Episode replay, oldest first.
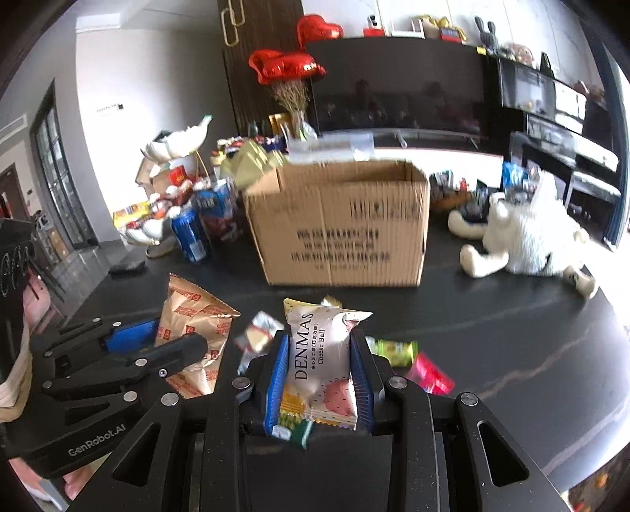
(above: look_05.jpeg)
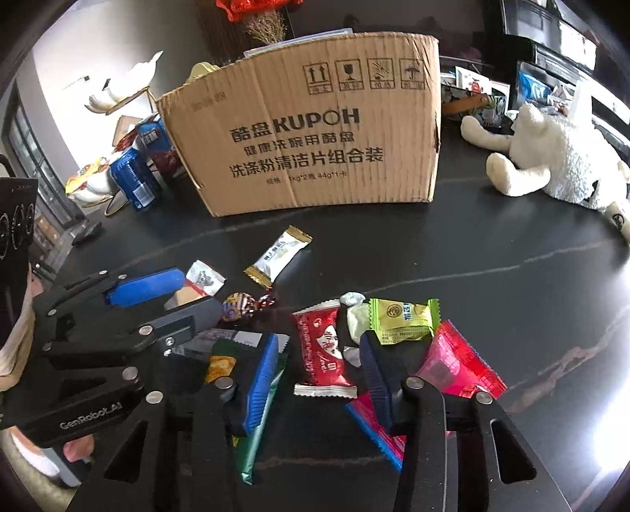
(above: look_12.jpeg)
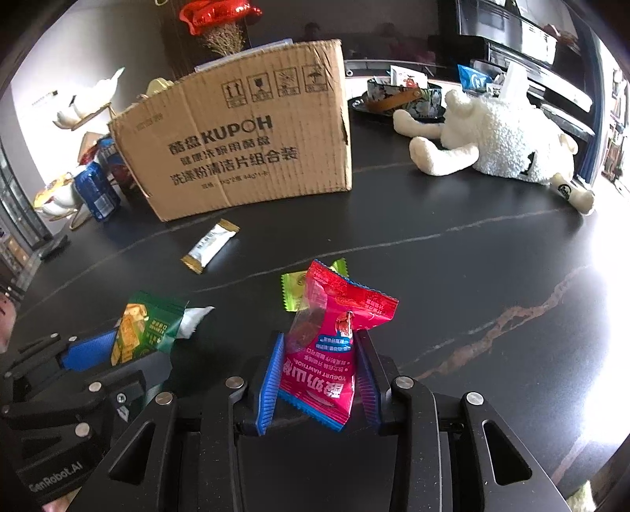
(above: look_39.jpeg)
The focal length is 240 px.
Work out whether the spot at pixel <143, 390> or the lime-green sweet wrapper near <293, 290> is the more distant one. lime-green sweet wrapper near <293, 290>
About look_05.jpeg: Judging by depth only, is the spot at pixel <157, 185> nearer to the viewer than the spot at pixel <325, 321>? No
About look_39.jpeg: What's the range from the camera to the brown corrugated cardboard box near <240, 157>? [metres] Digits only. 0.199
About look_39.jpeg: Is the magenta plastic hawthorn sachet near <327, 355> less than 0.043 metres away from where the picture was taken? No
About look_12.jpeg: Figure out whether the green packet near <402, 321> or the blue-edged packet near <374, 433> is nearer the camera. blue-edged packet
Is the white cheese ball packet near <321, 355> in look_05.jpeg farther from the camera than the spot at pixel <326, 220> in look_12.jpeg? No
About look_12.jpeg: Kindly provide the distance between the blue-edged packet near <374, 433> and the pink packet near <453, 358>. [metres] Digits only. 0.057
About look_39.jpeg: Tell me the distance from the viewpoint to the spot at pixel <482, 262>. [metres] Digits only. 0.168
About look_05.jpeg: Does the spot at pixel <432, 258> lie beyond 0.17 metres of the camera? Yes
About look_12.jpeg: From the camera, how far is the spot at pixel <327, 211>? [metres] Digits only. 0.225
